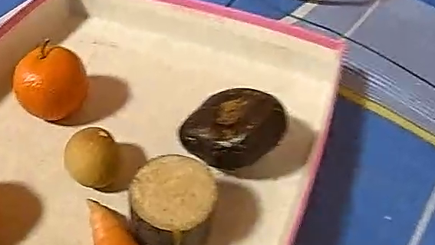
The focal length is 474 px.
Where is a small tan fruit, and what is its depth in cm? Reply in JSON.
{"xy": [92, 157], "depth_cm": 20.7}
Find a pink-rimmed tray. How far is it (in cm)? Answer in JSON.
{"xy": [305, 179], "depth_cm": 19.1}
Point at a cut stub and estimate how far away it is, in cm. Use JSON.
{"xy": [173, 206], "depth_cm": 17.9}
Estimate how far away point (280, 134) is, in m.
0.201
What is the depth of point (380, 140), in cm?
23.6
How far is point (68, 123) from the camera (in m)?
0.248
